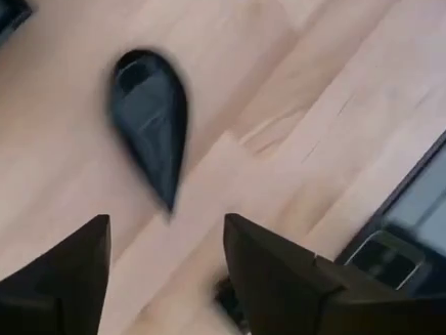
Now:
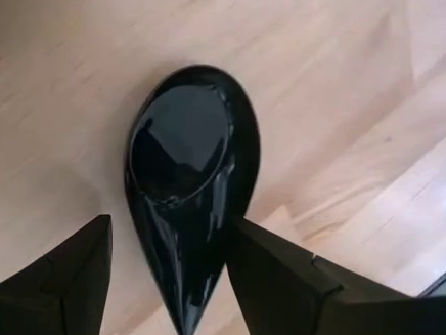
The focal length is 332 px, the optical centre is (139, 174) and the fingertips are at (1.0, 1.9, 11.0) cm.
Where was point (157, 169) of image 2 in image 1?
[128, 111]
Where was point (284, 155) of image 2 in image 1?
[217, 95]
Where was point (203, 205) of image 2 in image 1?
[158, 126]
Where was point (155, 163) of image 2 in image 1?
[125, 105]
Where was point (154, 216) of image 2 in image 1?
[132, 137]
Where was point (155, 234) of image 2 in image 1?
[133, 150]
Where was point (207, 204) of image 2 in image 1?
[162, 126]
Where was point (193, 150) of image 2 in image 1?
[145, 98]
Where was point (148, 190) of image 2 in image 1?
[125, 123]
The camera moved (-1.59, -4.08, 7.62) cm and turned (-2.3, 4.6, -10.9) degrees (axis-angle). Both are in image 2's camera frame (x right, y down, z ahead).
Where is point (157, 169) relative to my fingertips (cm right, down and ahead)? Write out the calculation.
Match in image 1: (128, 111)
Lens distortion: small
Without the rotation = (128, 111) rotated by (2.3, -4.6, 10.9) degrees = (115, 93)
Parallax in y = 93 - 169 = -76 px
Pixels from centre = 93 - 174 = -81 px
Depth = (focal length * move down - pixels from centre * move ahead) / parallax = (332 * (-4.08) - (-81) * 7.62) / (-76) = (-1354.56 - (-617.22)) / (-76) = -737.34 / (-76) = 9.7 cm
Right of the camera = (x - centre x) * depth / focal length = (157 - 139) * 9.7 / 332 = 0.5 cm
Down from the camera = (y - centre y) * depth / focal length = (169 - 174) * 9.7 / 332 = -0.1 cm
Offset = (right, down, depth) - fingertips = (0.5, -0.1, 9.7) - (1.0, 1.9, 11.0) = (-0.5, -2.0, -1.3) cm
Is that point where the fingertips would close? no
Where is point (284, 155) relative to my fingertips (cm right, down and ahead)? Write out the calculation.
Match in image 1: (217, 95)
Lens distortion: small
Without the rotation = (217, 95) rotated by (2.3, -4.6, 10.9) degrees = (205, 96)
Parallax in x = 205 - 284 = -79 px
Pixels from centre = 205 - 139 = 66 px
Depth = (focal length * move right - pixels from centre * move ahead) / parallax = (332 * (-1.59) - 66 * 7.62) / (-79) = (-527.88 - 502.92) / (-79) = -1030.8 / (-79) = 13.0 cm
Right of the camera = (x - centre x) * depth / focal length = (284 - 139) * 13.0 / 332 = 5.7 cm
Down from the camera = (y - centre y) * depth / focal length = (155 - 174) * 13.0 / 332 = -0.7 cm
Offset = (right, down, depth) - fingertips = (5.7, -0.7, 13.0) - (1.0, 1.9, 11.0) = (4.7, -2.6, 2.0) cm
Is that point where the fingertips would close? no
